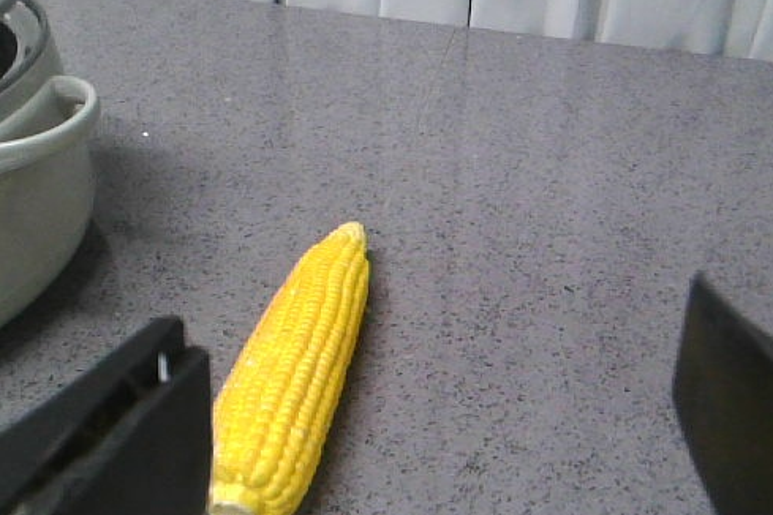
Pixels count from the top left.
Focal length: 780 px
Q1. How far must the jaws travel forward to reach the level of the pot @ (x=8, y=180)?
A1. 23.4 cm

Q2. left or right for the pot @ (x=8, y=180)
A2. left

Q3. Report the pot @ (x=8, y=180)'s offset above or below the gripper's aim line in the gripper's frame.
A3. 6.7 cm down

